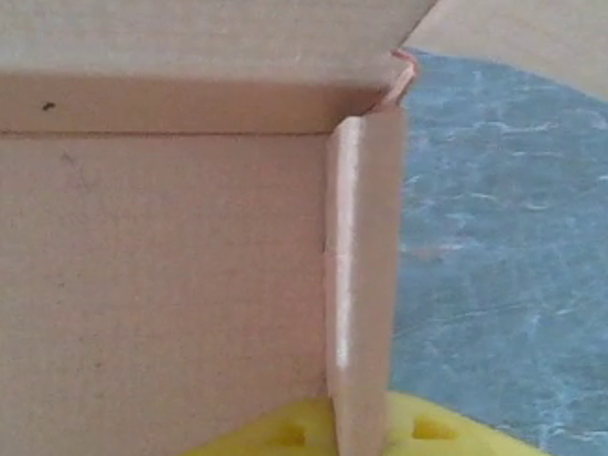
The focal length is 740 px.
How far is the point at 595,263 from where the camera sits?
0.364 m

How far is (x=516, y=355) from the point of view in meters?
0.347

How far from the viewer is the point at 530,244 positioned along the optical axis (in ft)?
1.259

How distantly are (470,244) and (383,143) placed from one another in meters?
0.336

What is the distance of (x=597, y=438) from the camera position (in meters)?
0.311

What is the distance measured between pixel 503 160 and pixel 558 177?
0.035 meters

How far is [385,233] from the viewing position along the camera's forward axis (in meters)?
0.072

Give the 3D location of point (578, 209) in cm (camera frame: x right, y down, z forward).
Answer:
(14.9, -1.0, 38.8)

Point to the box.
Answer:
(34, 329)

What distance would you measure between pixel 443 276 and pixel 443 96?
14.6cm

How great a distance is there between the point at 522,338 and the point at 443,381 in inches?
1.70

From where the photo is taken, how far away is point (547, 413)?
32.5 centimetres

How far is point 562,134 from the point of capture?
425mm

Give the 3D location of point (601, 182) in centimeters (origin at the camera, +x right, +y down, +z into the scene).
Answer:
(16.4, -2.5, 39.4)

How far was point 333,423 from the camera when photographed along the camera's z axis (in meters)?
0.085
